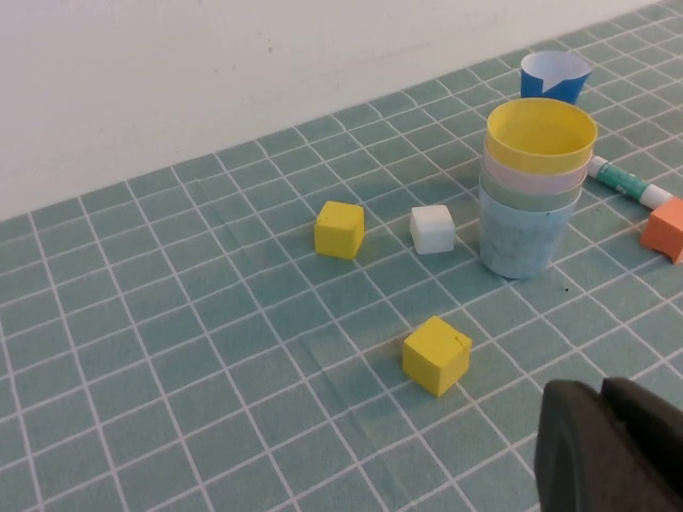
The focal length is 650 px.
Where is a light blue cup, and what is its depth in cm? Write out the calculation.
Position in the image: (553, 74)
Edges: (521, 71), (585, 79)
Size in pixels = √((585 − 521)² + (79 − 71)²) = 64 px
Actual size ≈ 5.4 cm
Depth = focal length × actual size ÷ size in pixels = 650 × 5.4 ÷ 64 = 54.8 cm
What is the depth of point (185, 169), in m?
0.706
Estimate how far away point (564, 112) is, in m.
0.496
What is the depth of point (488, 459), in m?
0.441
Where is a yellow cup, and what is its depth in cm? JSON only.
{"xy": [539, 136], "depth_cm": 50.6}
